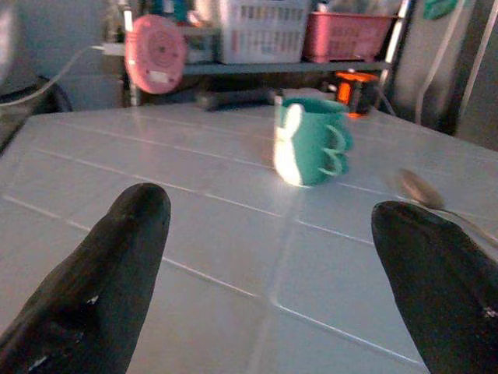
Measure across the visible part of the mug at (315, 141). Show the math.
Actual size ~ 8.9 cm
Opposite edges: (275, 141), (352, 141)
Size in the image = 352 - 275 = 77 px
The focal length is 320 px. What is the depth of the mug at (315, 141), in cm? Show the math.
Distance from the camera = focal length * actual size / size in the image = 320 * 8.9 / 77 = 37.0 cm
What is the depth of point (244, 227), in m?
0.304
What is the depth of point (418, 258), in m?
0.076
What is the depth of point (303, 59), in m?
0.841
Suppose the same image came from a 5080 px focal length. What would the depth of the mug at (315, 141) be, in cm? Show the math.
Distance from the camera = focal length * actual size / size in the image = 5080 * 8.9 / 77 = 587.2 cm
